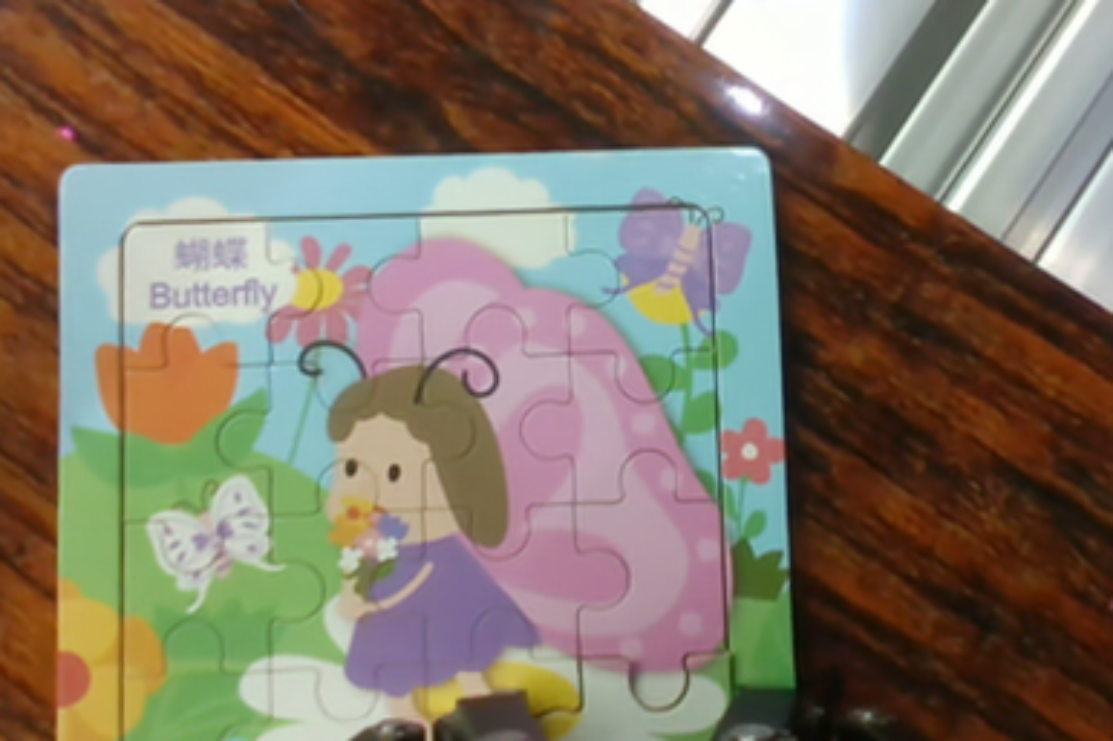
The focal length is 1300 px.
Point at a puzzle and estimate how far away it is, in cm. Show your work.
Pixel: (422, 370)
Edge pixels: (62, 521), (783, 501)
Size in the image = sqrt((783 - 62)**2 + (521 - 501)**2) = 721 px
True size ~ 14.7 cm
Depth = focal length * true size / size in the image = 1300 * 14.7 / 721 = 26.5 cm
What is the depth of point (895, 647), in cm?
27.1
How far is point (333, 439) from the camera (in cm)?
26.8
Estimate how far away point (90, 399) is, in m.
0.269
